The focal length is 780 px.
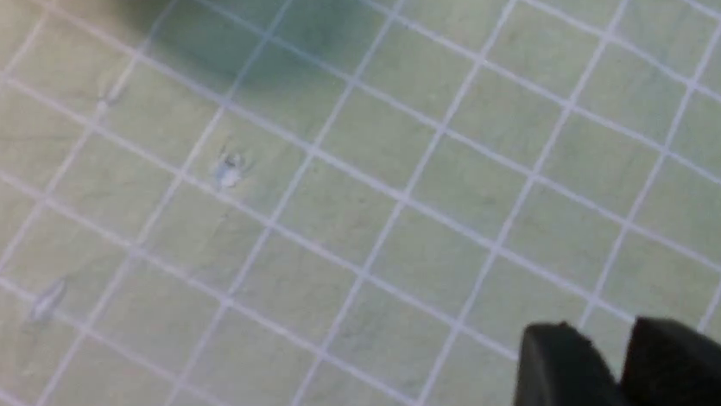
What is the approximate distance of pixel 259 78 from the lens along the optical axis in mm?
369

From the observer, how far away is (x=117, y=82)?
1.189 feet

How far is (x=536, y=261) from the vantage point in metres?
0.36

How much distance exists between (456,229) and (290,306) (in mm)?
84

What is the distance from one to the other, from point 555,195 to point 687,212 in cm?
6.2

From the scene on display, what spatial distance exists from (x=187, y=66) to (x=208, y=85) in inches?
0.54

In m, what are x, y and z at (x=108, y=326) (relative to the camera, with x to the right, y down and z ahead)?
(-0.111, 0.054, 0.341)

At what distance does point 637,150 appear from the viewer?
37.9cm

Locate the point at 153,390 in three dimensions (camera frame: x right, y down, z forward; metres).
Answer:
(-0.090, 0.081, 0.338)

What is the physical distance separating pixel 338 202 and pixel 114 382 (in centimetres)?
12.6

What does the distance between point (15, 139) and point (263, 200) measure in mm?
118

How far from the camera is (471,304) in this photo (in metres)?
0.36

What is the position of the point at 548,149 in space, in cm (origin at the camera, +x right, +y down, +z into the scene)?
(8.9, -2.5, 37.5)

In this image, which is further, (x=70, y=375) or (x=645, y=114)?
(x=645, y=114)

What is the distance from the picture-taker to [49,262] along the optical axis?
0.34 meters

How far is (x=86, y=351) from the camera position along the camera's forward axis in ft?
1.11

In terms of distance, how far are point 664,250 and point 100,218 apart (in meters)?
0.26

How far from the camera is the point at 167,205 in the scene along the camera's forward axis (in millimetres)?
354

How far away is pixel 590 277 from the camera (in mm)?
365

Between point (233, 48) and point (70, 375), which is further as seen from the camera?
point (233, 48)
